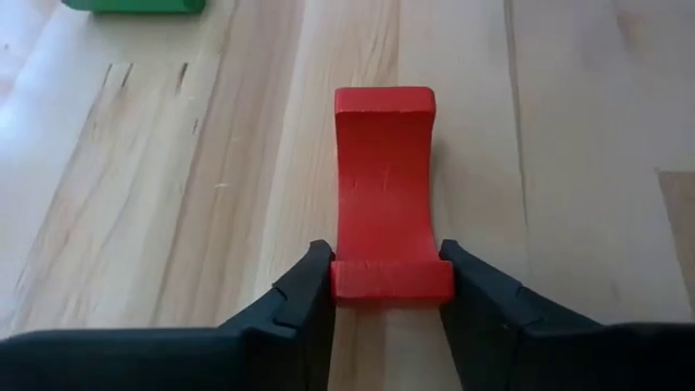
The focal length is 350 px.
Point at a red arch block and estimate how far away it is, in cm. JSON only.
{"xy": [389, 270], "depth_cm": 8.5}
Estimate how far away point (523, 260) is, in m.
0.108
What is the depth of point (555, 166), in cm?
11.8
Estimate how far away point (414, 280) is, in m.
0.083
